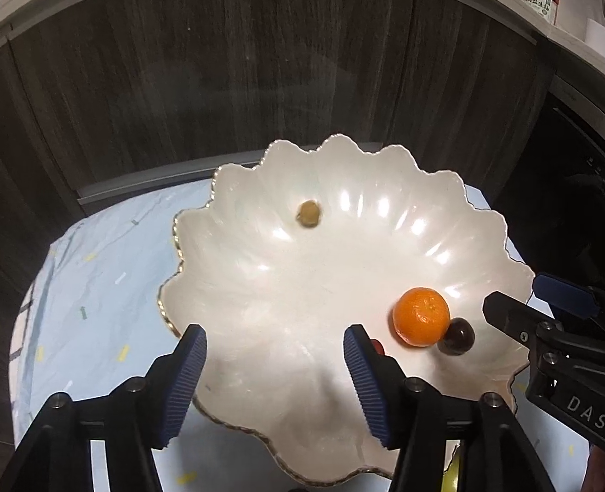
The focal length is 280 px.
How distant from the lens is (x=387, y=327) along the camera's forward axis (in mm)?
215

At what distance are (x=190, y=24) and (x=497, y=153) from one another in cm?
71.6

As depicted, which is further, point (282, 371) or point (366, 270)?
point (366, 270)

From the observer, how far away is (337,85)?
15.28 inches

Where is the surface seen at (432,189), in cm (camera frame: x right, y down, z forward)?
(13.1, -5.7, 26.0)

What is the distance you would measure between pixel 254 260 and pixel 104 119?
0.329 metres

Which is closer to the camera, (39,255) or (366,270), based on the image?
(366,270)

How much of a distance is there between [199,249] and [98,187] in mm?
358

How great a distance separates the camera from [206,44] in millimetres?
288

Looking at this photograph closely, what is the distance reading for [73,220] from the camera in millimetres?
419

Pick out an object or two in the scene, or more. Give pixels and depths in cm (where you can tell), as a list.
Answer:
- white scalloped bowl (278, 276): 23.7 cm
- cloth (94, 290): 21.2 cm
- small olive-green fruit (308, 215): 26.1 cm
- small red fruit (378, 346)
- mandarin (421, 316): 18.7 cm
- dark round fruit (456, 335): 18.8 cm

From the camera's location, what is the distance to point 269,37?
0.305m

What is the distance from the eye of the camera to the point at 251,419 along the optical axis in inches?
5.01

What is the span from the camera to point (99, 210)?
0.418 metres

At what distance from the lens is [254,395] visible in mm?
152

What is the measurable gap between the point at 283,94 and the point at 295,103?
1.03 inches

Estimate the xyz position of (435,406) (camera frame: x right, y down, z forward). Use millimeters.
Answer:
(39, 44, 64)

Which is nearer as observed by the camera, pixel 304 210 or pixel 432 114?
pixel 304 210
